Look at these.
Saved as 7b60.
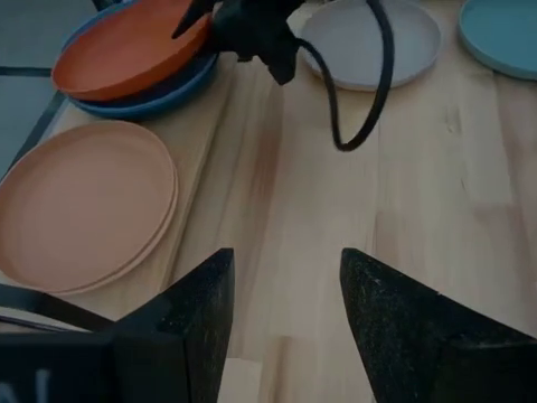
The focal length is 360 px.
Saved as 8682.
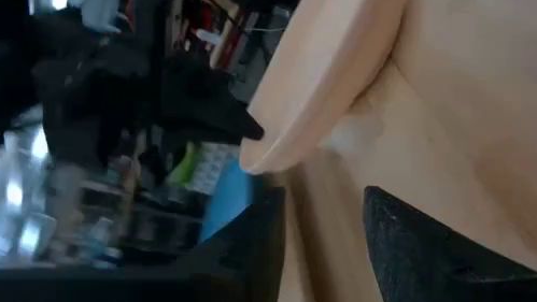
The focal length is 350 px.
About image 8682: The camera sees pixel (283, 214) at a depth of 10 cm.
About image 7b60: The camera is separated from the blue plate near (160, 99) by 39 cm.
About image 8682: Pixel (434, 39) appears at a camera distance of 31 cm.
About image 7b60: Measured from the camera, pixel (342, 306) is 33 cm away.
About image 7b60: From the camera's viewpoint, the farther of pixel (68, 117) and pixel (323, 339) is pixel (68, 117).
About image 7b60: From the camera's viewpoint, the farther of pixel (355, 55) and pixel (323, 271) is pixel (355, 55).
